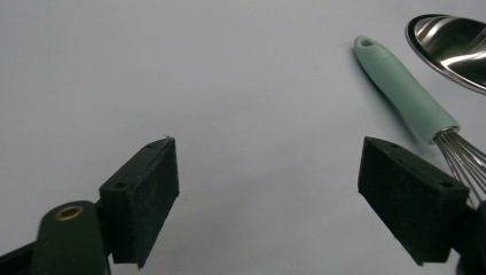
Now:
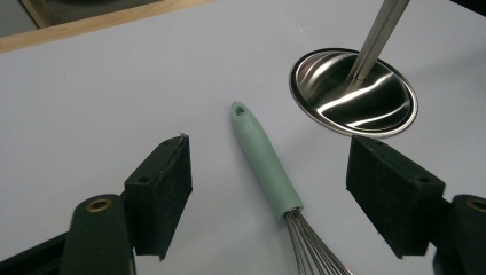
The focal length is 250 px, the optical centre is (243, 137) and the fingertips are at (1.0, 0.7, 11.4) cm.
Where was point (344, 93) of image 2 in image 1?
[475, 50]
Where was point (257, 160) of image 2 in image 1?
[394, 84]
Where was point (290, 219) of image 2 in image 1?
[443, 143]
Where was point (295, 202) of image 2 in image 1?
[448, 121]
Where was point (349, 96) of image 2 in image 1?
[481, 54]
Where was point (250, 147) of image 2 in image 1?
[383, 71]
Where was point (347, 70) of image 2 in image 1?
[476, 29]
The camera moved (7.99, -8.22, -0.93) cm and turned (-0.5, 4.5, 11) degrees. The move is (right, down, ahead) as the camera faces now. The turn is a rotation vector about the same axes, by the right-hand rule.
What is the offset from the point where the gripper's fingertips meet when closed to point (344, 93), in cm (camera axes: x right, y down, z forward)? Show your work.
In image 1: (475, 50)
Lens distortion: small
Without the rotation = (475, 50) rotated by (0.5, -4.5, -11) degrees = (422, 15)
Parallax in x = 422 − 344 = 78 px
Pixels from centre = 422 − 243 = 179 px
Depth = (focal length × move right − pixels from centre × move ahead) / parallax = (250 × 7.99 − 179 × (-0.93)) / 78 = (1997.5 − (-166.47)) / 78 = 2163.97 / 78 = 27.7 cm
Right of the camera = (x − centre x) × depth / focal length = (344 − 243) × 27.7 / 250 = 11.2 cm
Down from the camera = (y − centre y) × depth / focal length = (93 − 137) × 27.7 / 250 = -4.9 cm
Offset = (right, down, depth) − fingertips = (11.2, -4.9, 27.7) − (1.0, 0.7, 11.4) = (10.2, -5.6, 16.3) cm
Is that point where the fingertips would close? no
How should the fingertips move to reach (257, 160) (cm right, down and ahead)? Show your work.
In image 1: (394, 84)
Lens distortion: small
Without the rotation = (394, 84) rotated by (0.5, -4.5, -11) degrees = (356, 59)
Parallax in y = 59 − 160 = -101 px
Pixels from centre = 59 − 137 = -78 px
Depth = (focal length × move down − pixels from centre × move ahead) / parallax = (250 × (-8.22) − (-78) × (-0.93)) / (-101) = (-2055 − 72.54) / (-101) = -2127.54 / (-101) = 21.1 cm
Right of the camera = (x − centre x) × depth / focal length = (257 − 243) × 21.1 / 250 = 1.2 cm
Down from the camera = (y − centre y) × depth / focal length = (160 − 137) × 21.1 / 250 = 1.9 cm
Offset = (right, down, depth) − fingertips = (1.2, 1.9, 21.1) − (1.0, 0.7, 11.4) = (0.2, 1.2, 9.7) cm
Is that point where the fingertips would close? no
